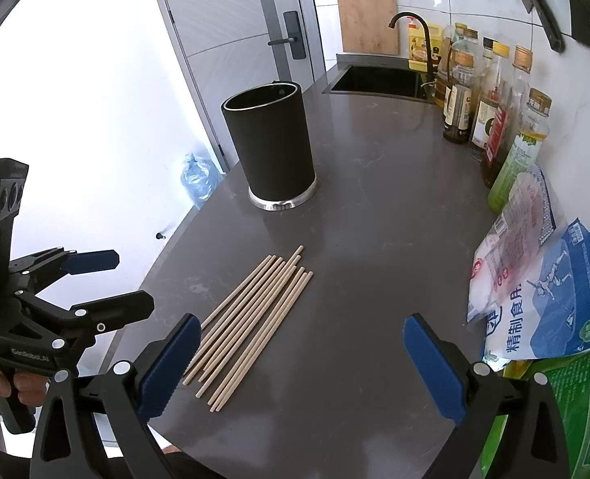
What distance separates point (374, 357) from the camera (m)? Leave out the unit. 0.223
Need depth of point (124, 310) from the camera. I need it in m. Leave out the unit. 0.113
Which has the lower depth value, point (191, 228) or point (311, 445)? point (311, 445)
Point (258, 206) — depth (m)? Leave out the unit. 0.388
Could you estimate how far point (282, 221) is from the camera (m)? Leave out the unit. 0.362
